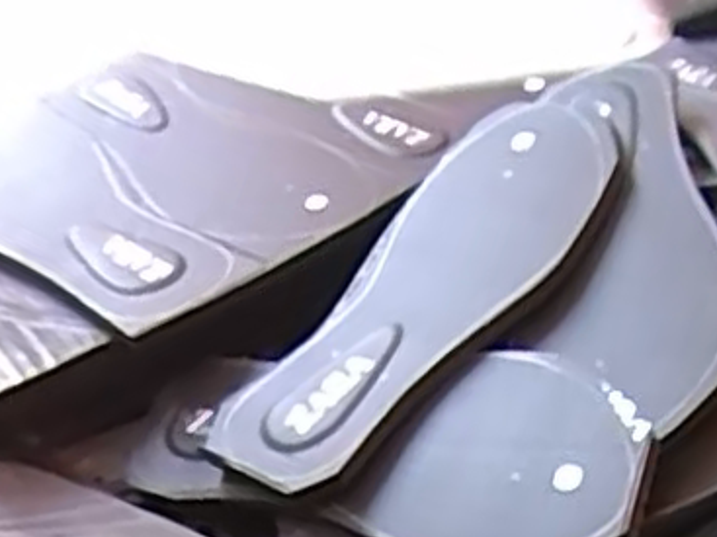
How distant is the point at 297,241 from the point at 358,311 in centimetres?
5.9

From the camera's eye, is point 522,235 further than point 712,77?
No

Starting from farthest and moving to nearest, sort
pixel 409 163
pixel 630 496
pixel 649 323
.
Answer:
pixel 409 163 → pixel 649 323 → pixel 630 496

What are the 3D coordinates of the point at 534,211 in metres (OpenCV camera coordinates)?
(0.082, -0.026, 0.593)

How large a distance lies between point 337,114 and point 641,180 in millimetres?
216

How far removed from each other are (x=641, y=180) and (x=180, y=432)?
0.245 m

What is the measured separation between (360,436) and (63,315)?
7.12 inches

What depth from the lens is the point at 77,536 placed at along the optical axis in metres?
0.552

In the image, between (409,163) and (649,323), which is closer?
(649,323)

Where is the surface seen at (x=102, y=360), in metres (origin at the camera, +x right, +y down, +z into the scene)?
(-0.119, 0.043, 0.605)

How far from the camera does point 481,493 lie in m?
0.514

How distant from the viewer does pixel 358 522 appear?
0.527m

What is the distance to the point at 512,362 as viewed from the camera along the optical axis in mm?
554

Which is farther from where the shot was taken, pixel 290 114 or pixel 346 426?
pixel 290 114

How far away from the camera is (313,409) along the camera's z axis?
56.7 centimetres

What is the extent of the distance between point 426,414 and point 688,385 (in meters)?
0.112

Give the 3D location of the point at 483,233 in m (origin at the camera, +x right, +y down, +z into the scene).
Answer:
(0.057, -0.016, 0.584)

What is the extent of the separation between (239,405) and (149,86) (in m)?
0.283

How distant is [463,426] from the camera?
535 mm

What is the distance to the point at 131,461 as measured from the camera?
1.976 ft

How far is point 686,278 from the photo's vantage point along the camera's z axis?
0.544 meters

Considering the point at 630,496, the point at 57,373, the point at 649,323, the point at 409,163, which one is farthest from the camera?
the point at 409,163

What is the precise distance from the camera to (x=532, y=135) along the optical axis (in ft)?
2.080
